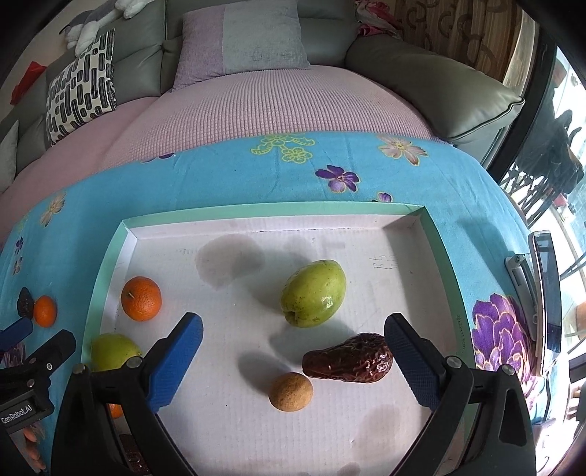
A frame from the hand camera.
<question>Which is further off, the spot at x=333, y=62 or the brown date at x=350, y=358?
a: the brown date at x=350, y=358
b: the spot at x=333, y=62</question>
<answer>b</answer>
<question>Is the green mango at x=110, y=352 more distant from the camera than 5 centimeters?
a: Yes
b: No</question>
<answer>a</answer>
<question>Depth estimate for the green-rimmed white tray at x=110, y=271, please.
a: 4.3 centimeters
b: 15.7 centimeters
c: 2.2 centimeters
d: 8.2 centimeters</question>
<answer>b</answer>
